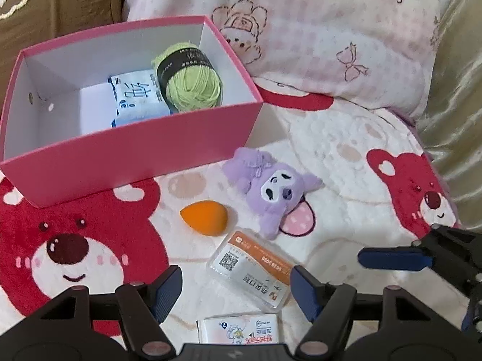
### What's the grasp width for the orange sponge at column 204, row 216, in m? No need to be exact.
I'd say 0.05 m.

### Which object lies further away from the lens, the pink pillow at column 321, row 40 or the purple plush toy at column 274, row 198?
The pink pillow, it's more distant.

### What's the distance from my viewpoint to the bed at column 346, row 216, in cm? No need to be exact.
35 cm from the camera.

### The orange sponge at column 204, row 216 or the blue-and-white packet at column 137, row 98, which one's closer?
The orange sponge is the nearer one.

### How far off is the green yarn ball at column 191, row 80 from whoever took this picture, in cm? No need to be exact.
Looks like 32 cm.

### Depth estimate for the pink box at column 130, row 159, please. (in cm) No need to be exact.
Roughly 27 cm from the viewpoint.

